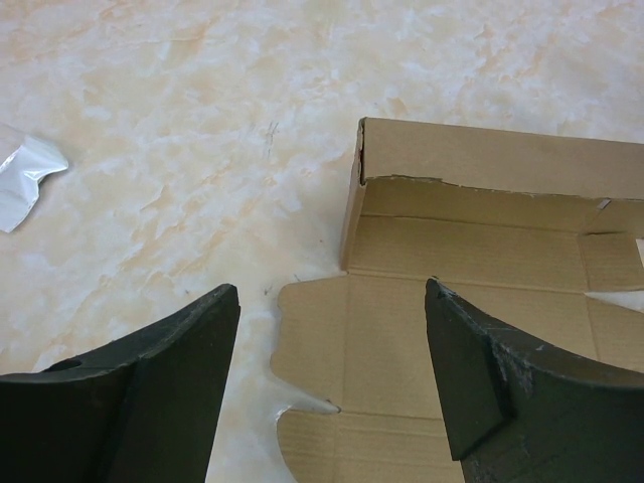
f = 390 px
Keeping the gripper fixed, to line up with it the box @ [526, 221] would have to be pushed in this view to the left.
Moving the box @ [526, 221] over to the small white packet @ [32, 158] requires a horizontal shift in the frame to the left.
